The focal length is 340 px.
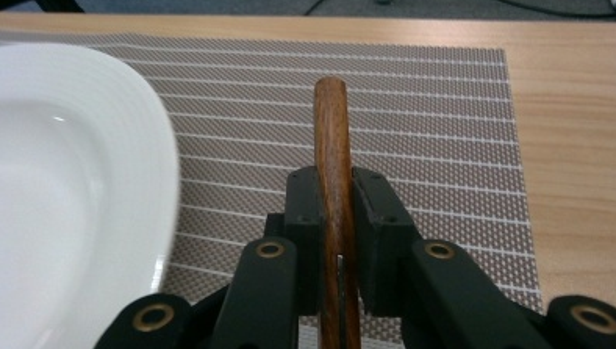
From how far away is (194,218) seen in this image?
0.145m

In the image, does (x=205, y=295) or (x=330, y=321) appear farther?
(x=205, y=295)

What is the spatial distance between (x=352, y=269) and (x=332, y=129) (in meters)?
0.040

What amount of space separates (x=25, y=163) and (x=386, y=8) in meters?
1.361

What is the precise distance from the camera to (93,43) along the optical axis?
0.735 feet

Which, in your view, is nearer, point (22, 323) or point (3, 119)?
point (22, 323)

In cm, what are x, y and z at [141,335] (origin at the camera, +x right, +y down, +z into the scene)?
(-2.6, 2.5, 5.2)

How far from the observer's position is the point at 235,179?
0.504ft

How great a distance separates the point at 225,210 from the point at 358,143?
67mm

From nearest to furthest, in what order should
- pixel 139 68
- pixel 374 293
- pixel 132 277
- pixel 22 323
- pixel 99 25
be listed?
1. pixel 374 293
2. pixel 132 277
3. pixel 22 323
4. pixel 139 68
5. pixel 99 25

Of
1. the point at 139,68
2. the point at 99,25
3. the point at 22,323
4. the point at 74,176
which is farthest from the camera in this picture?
the point at 99,25

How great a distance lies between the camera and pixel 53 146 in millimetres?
157

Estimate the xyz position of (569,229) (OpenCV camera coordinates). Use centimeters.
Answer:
(9.8, 2.0, 12.7)

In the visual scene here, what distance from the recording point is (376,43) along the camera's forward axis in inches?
7.61

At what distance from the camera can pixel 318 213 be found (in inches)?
3.11

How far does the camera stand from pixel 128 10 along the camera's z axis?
1.480m

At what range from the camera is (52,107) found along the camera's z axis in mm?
154

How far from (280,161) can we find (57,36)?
0.662 feet

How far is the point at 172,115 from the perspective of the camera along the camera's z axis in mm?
180

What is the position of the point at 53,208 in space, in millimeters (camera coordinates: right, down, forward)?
(-112, 15, 147)

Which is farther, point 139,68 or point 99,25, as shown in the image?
point 99,25

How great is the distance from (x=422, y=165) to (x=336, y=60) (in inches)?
3.14

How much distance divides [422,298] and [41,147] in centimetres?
18.1
